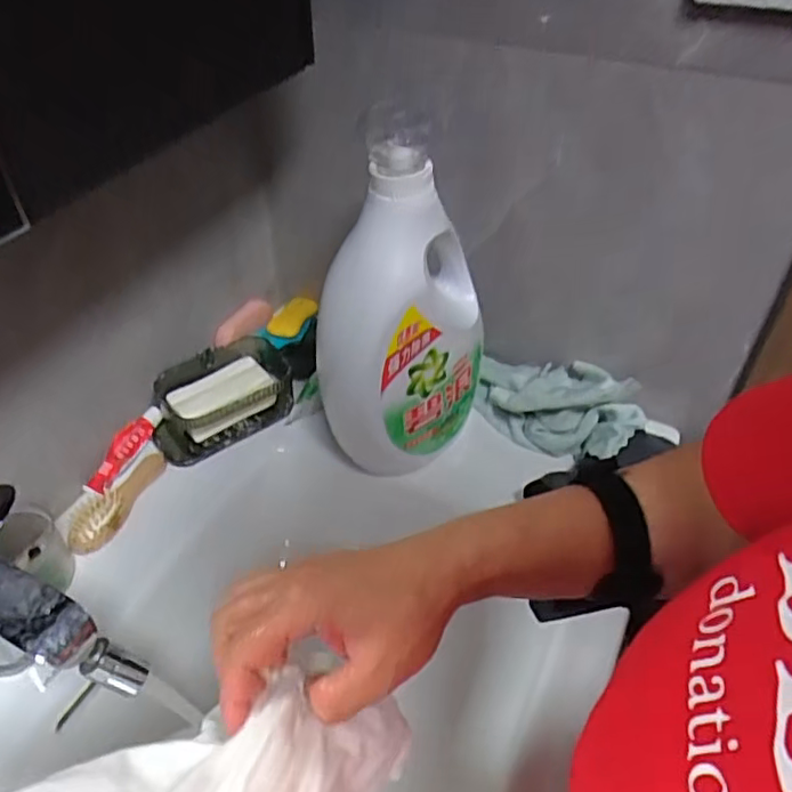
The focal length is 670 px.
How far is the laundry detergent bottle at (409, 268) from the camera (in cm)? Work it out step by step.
Edge pixels: (391, 104), (388, 476)
Physical span across the line of sight: about 33.8 cm
Span in the image = sqrt((391 - 388)^2 + (476 - 104)^2) = 372 px
Distance = focal length * physical span / span in the image = 670 * 33.8 / 372 = 60.9 cm
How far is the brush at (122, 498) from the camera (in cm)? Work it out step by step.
Edge pixels: (69, 549), (163, 456)
Physical span across the line of sight: about 12.9 cm
Span in the image = sqrt((163 - 69)^2 + (549 - 456)^2) = 132 px
Distance = focal length * physical span / span in the image = 670 * 12.9 / 132 = 65.5 cm
